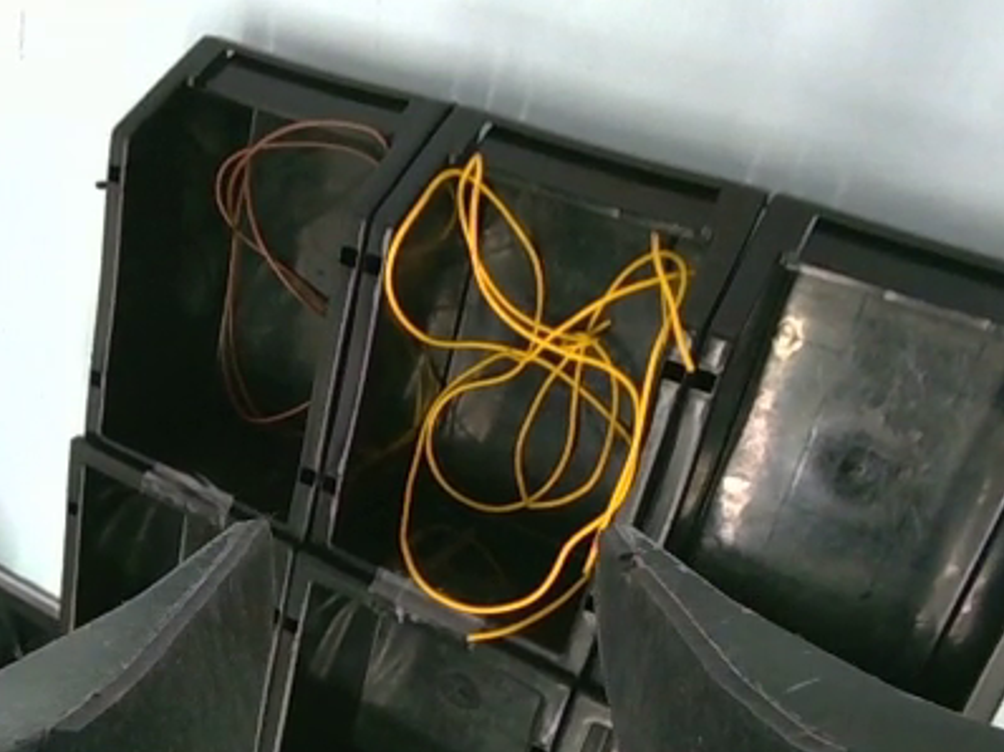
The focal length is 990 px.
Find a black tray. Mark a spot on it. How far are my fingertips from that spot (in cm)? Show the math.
Where the fingertips would meet: at (431, 540), depth ≈ 14.9 cm
Black tray: at (162, 407), depth ≈ 46.4 cm
Forward = object depth − fingertip depth = 46.4 − 14.9 = 31.5 cm
Right of the fingertips ≈ -12.9 cm
Down from the fingertips ≈ -2.6 cm
Straight-line distance = √(forward² + right² + down²) = √(31.5² + (-12.9)² + (-2.6)²) = 34.1 cm
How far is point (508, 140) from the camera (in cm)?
36.4
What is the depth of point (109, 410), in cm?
43.3
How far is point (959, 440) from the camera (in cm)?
35.1
